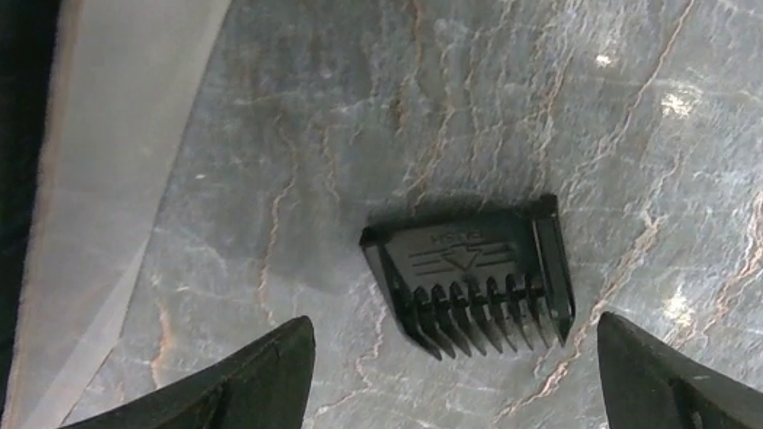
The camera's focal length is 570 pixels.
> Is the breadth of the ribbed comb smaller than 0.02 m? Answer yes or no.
no
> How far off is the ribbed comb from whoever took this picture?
approx. 0.146 m
